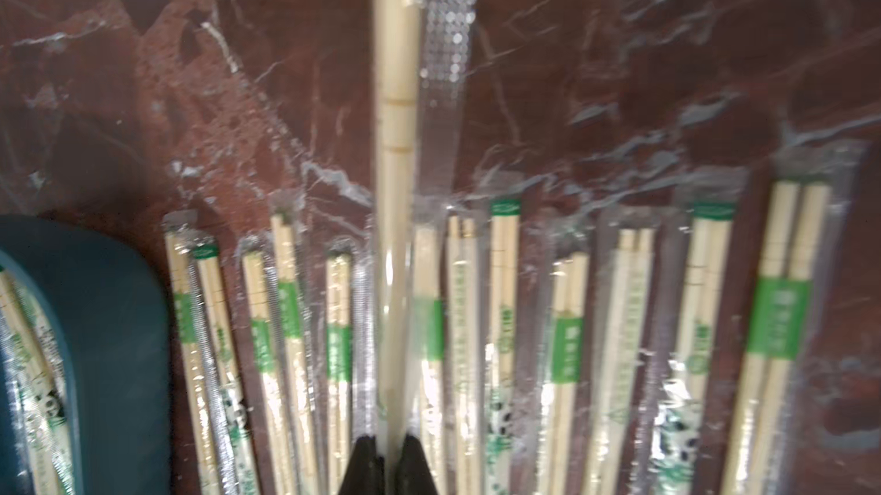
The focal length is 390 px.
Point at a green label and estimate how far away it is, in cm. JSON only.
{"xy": [781, 295], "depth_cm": 13.4}
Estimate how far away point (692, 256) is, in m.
0.141
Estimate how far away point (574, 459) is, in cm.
16.6
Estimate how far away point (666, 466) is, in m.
0.155
